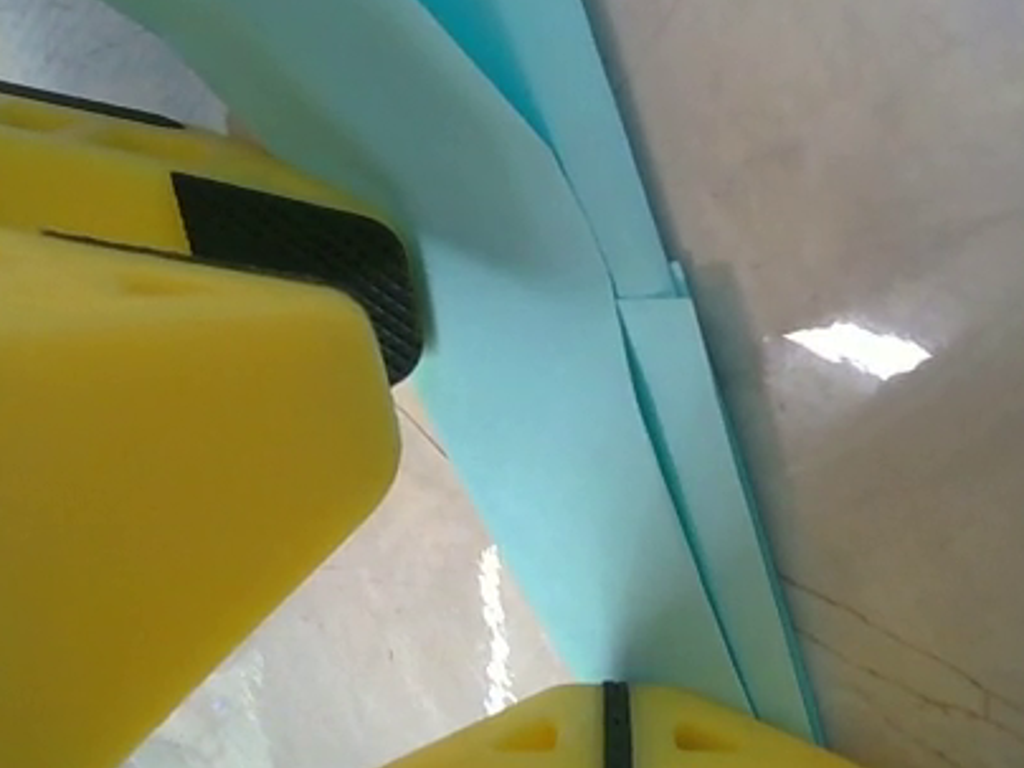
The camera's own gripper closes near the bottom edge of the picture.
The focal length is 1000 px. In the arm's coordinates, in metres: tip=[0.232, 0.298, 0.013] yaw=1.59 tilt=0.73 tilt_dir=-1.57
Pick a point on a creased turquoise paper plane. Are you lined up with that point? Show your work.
Creased turquoise paper plane: at (629, 591)
Where the gripper would land if it went straight down: (654, 712)
Error right in the image ≈ 0.000 m
Error up in the image ≈ 0.016 m
Image right, in the arm's axes = (cos(yaw), sin(yaw)) = (cos(1.59), sin(1.59)) = (-0.019, 1.000)
Image up, in the arm's axes = (-sin(yaw), cos(yaw)) = (-1.000, -0.019)
Move = error right × image right + error up × image up = 0.000 × (-0.019, 1.000) + 0.016 × (-1.000, -0.019) = (-0.016, 0.000) m
Target = tip + move = (0.232, 0.298) + (-0.016, 0.000) = (0.216, 0.298) m
Length of the move = √((-0.016)² + 0.000²) = 0.016 m
Lined up (within 0.02 m)? 0.016 < 0.02, so yes
